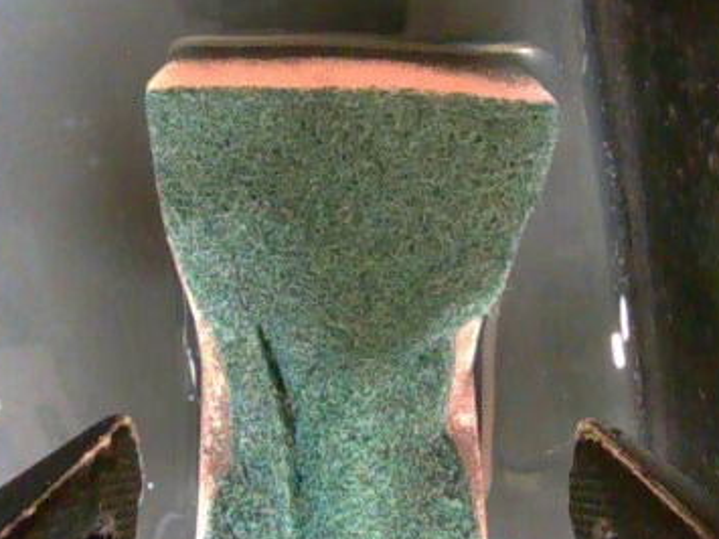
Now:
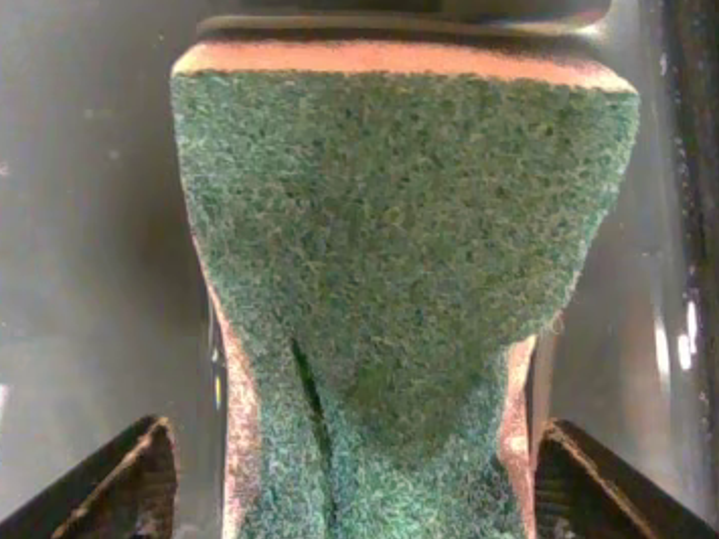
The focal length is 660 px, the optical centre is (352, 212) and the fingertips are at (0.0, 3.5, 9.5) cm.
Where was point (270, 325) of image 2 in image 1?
[237, 313]
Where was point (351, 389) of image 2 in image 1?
[311, 370]
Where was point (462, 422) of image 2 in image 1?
[411, 398]
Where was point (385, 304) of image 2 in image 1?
[339, 293]
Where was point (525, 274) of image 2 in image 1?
[463, 264]
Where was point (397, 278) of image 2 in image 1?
[348, 269]
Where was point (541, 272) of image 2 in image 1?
[477, 262]
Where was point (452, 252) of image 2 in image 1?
[396, 245]
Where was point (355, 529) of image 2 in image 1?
[317, 498]
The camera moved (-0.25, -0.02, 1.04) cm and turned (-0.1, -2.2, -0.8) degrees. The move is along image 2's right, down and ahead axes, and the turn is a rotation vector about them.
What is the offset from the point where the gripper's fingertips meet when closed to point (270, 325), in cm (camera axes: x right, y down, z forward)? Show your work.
In image 1: (237, 313)
Lens distortion: small
Corrected for the turn = (237, 313) rotated by (0.1, 2.2, 0.8) degrees = (262, 310)
Shift in y = 310 − 325 = -15 px
Pixels from centre = 310 − 212 = 98 px
Depth = (focal length × move down − pixels from centre × move ahead) ÷ shift = (660 × (-0.02) − 98 × 1.04) ÷ (-15) = (-13.2 − 101.92) ÷ (-15) = -115.12 ÷ (-15) = 7.7 cm
Right of the camera = (x − centre x) × depth ÷ focal length = (270 − 352) × 7.7 ÷ 660 = -1.0 cm
Down from the camera = (y − centre y) × depth ÷ focal length = (325 − 212) × 7.7 ÷ 660 = 1.3 cm
Offset = (right, down, depth) − fingertips = (-1.0, 1.3, 7.7) − (0.0, 3.5, 9.5) = (-1.0, -2.2, -1.8) cm
Between the fingers? no
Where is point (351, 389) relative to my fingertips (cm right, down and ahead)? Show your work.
In image 1: (311, 370)
Lens distortion: small
Corrected for the turn = (311, 370) rotated by (0.1, 2.2, 0.8) degrees = (334, 368)
Shift in y = 368 − 389 = -21 px
Pixels from centre = 368 − 212 = 156 px
Depth = (focal length × move down − pixels from centre × move ahead) ÷ shift = (660 × (-0.02) − 156 × 1.04) ÷ (-21) = (-13.2 − 162.24) ÷ (-21) = -175.44 ÷ (-21) = 8.4 cm
Right of the camera = (x − centre x) × depth ÷ focal length = (351 − 352) × 8.4 ÷ 660 = 0.0 cm
Down from the camera = (y − centre y) × depth ÷ focal length = (389 − 212) × 8.4 ÷ 660 = 2.3 cm
Offset = (right, down, depth) − fingertips = (0.0, 2.3, 8.4) − (0.0, 3.5, 9.5) = (0.0, -1.2, -1.1) cm
Between the fingers? maybe
